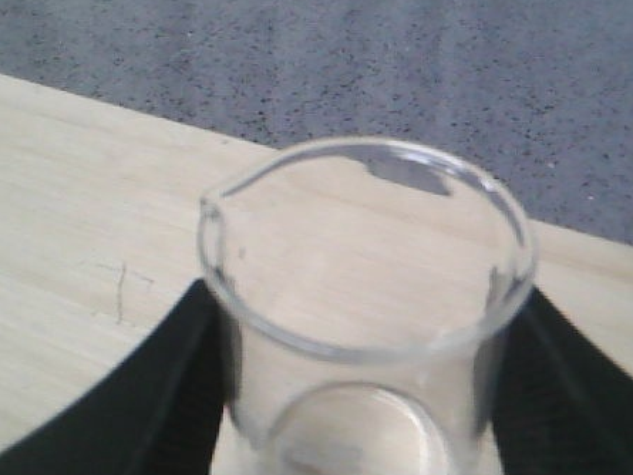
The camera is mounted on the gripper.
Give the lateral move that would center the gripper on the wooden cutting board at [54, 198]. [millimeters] Something like 88 millimeters left.
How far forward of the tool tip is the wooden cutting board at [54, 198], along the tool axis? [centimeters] 8.3 centimeters ahead.
